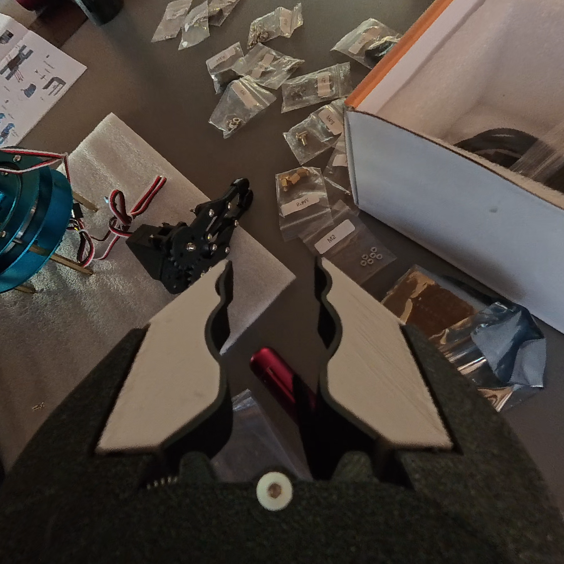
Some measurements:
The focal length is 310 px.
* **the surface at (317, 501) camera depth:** 4.9cm
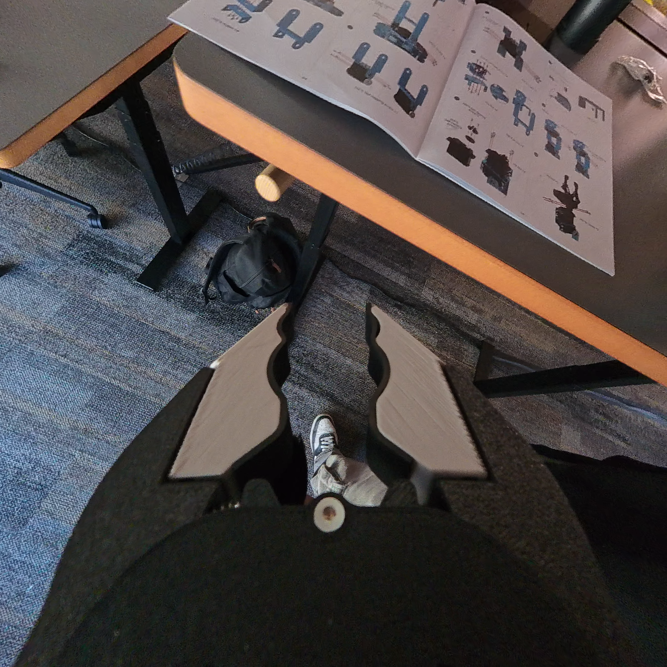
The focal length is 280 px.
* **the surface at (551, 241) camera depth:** 24.7cm
